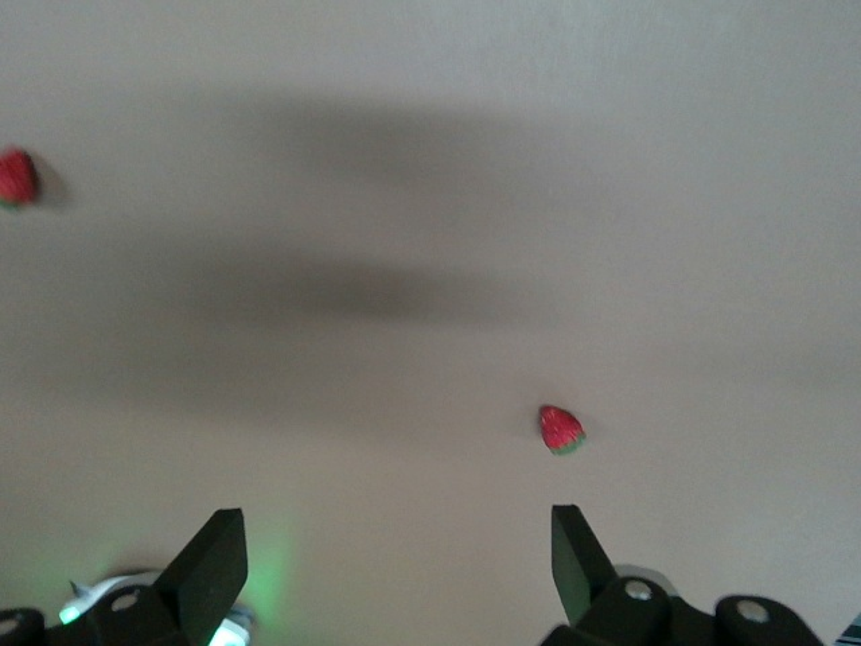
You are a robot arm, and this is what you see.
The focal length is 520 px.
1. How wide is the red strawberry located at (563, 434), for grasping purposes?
38 millimetres
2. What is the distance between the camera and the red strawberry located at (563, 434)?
386 millimetres
